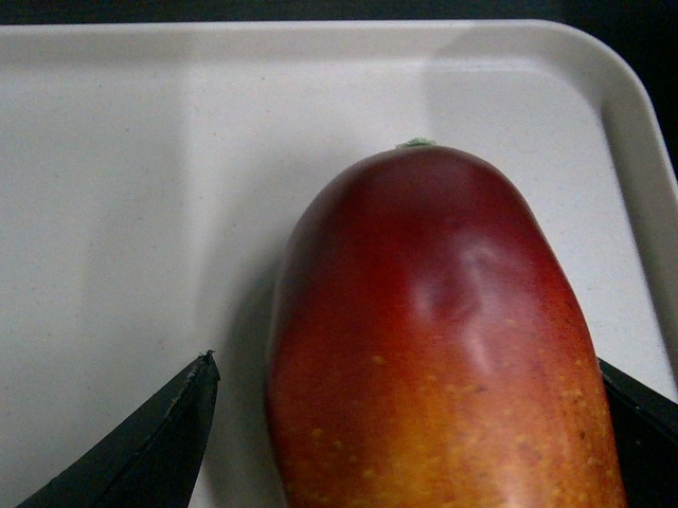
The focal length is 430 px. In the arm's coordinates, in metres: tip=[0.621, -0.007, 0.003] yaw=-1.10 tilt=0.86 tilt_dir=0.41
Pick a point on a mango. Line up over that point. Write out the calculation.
Mango: at (434, 339)
Spot straight below the gripper: (385, 359)
Error right in the image ~ 0.001 m
Error up in the image ~ -0.002 m
Image right, in the arm's axes = (cos(yaw), sin(yaw)) = (cos(-1.10), sin(-1.10)) = (0.454, -0.891)
Image up, in the arm's axes = (-sin(yaw), cos(yaw)) = (0.891, 0.454)
Move = error right * image right + error up * image up = 0.001 * (0.454, -0.891) + (-0.002) * (0.891, 0.454) = (-0.001, -0.002) m
Target = tip + move = (0.621, -0.007) + (-0.001, -0.002) = (0.620, -0.009) m
Length of the move = sqrt((-0.001)**2 + (-0.002)**2) = 0.002 m
Lined up already (within 0.02 m)? 0.002 < 0.02, so yes
